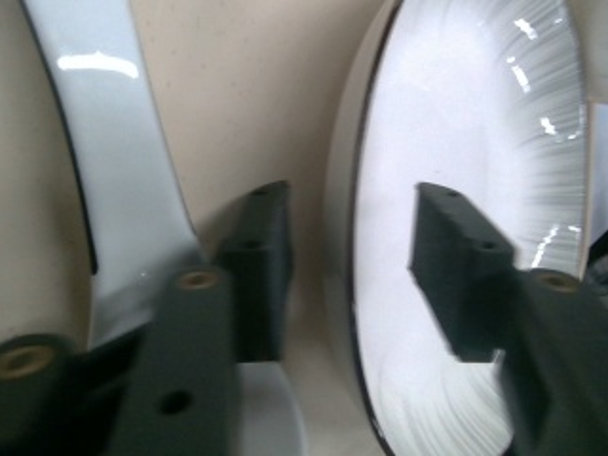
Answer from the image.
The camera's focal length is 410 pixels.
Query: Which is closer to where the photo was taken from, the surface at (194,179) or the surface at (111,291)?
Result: The surface at (111,291).
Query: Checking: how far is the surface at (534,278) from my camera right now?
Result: Approx. 73 mm.
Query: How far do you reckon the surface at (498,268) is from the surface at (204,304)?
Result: Approx. 53 mm.
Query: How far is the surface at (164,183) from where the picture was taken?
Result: Approx. 72 mm.
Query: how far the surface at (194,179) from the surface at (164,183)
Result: Approx. 18 mm.
